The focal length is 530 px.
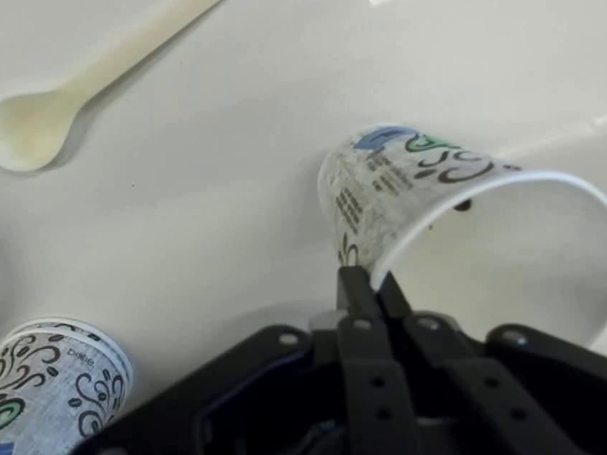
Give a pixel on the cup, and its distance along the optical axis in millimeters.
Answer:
[406,182], 172 millimeters

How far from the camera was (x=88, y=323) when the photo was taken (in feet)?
1.096

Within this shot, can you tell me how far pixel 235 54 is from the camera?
0.832 feet

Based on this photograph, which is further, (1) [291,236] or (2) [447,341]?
(1) [291,236]

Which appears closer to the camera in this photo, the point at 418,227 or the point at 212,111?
the point at 418,227

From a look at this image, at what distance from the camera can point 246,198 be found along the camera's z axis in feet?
0.957

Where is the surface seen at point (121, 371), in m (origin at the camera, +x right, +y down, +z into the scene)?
(-0.120, 0.095, 0.339)

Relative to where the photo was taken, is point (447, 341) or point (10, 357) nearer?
point (447, 341)

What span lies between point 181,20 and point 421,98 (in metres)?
0.121

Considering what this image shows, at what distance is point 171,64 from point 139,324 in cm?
16.9

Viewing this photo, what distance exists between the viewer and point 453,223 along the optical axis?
0.225 metres

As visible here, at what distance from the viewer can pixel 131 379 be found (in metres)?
0.356

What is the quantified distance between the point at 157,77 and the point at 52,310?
6.68 inches

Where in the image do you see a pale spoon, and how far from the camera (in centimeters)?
[33,127], 26.3 centimeters

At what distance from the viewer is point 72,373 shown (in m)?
0.304

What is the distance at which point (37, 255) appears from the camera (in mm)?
308

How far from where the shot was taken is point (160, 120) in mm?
268

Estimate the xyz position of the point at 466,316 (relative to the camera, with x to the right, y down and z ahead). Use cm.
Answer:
(6.5, 3.6, 21.6)
